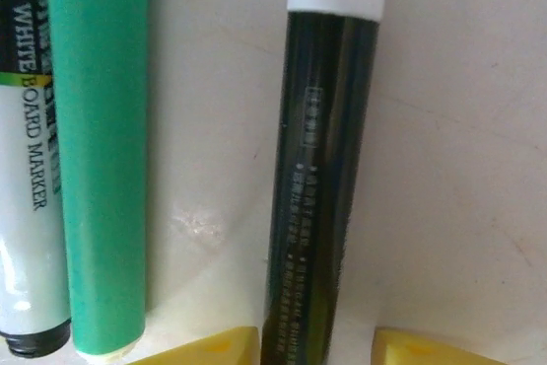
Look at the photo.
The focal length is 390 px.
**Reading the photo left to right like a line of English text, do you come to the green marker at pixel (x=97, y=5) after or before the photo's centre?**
Before.

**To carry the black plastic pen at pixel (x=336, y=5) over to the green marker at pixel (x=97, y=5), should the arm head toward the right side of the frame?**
No.

